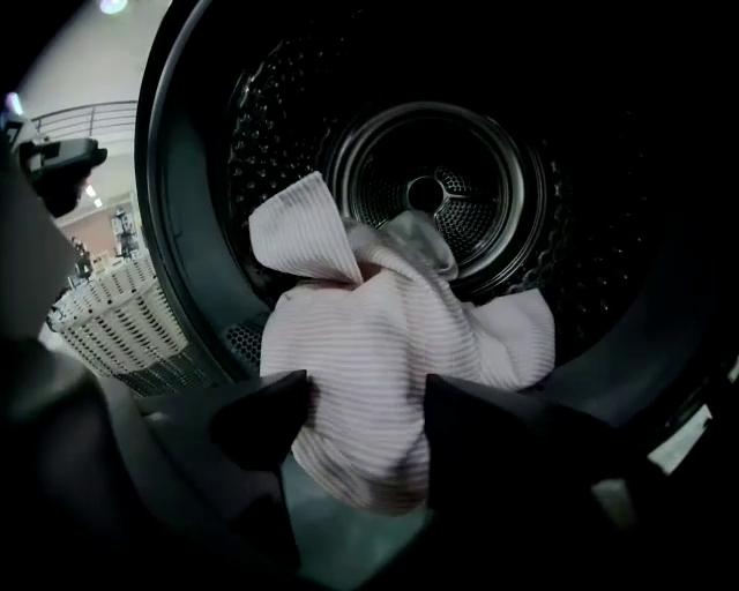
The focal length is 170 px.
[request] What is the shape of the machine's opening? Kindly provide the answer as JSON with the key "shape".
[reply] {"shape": "round"}
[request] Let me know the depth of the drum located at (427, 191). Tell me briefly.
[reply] 38.7 centimeters.
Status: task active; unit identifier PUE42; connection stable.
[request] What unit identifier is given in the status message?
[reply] PUE42
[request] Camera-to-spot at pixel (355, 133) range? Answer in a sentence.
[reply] The depth is 33.0 centimeters.
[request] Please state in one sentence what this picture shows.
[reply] A dark two-fingered gripper holds a pale striped cloth at the opening of a laundry machine's metal drum.
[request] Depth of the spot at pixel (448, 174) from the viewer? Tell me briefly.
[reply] 34.9 centimeters.
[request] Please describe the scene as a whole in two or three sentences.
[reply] The view looks into the dark, perforated interior of a laundry machine, where a pale, ribbed cloth is positioned between two dark gripper fingers. To the left, outside the machine, a white woven basket stands in a brightly lit room. A railing and ceiling lights are visible in the background.
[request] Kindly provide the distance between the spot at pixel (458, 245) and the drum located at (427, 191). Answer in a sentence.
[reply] It's about 15.5 centimeters.
